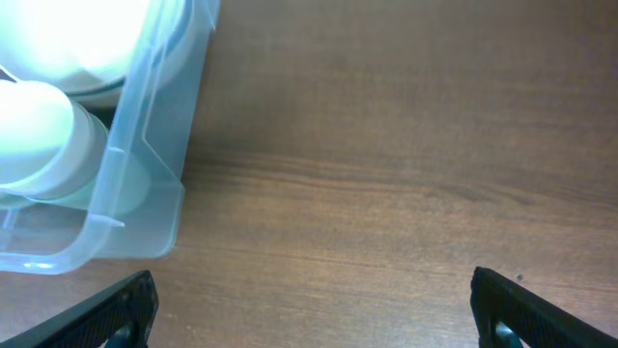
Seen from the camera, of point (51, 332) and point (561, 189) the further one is point (561, 189).
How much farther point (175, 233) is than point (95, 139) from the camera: 8.7 centimeters.
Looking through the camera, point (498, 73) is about 35.7 centimeters away.
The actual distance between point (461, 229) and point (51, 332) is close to 31.1 centimeters.
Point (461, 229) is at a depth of 29.9 centimeters.
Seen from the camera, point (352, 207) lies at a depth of 31.1 centimeters.
